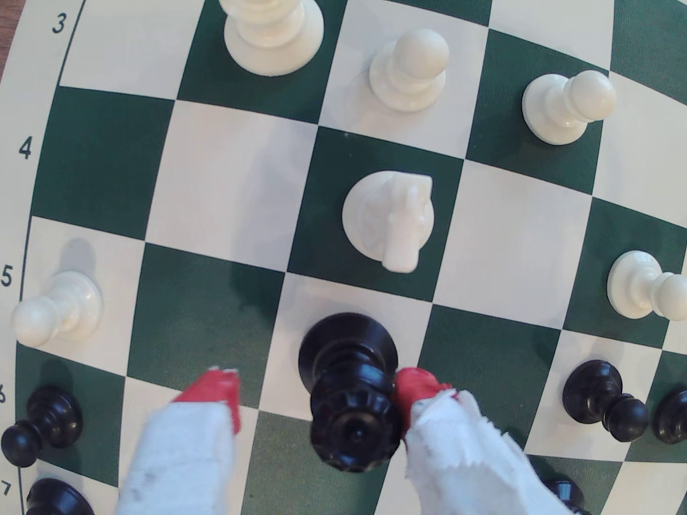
the spot at x=367, y=233 distance from lens (inches): 5.1
the spot at x=164, y=261 distance from lens (inches): 5.5
the spot at x=607, y=389 distance from lens (inches): 5.3
the spot at x=666, y=245 distance from lens (inches): 5.6
